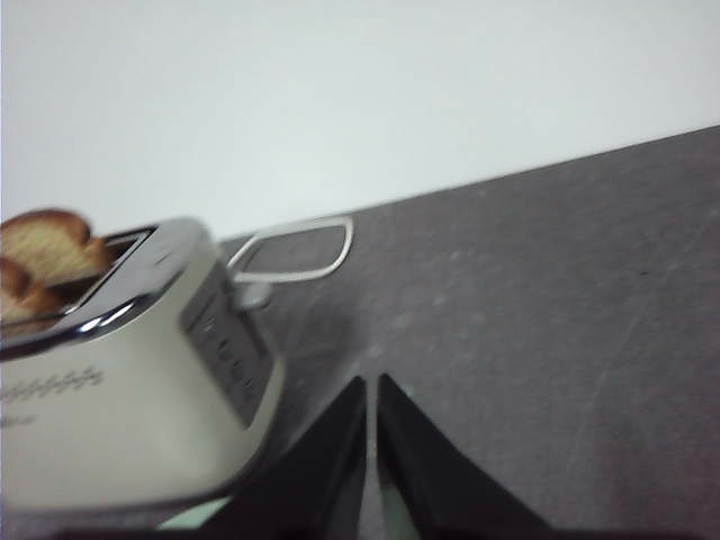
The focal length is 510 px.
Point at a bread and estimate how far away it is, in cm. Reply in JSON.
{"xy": [51, 242], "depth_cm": 37.9}
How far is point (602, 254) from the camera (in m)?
0.504
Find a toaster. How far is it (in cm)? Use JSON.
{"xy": [141, 394], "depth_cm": 32.1}
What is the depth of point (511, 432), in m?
0.362
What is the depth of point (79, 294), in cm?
36.1
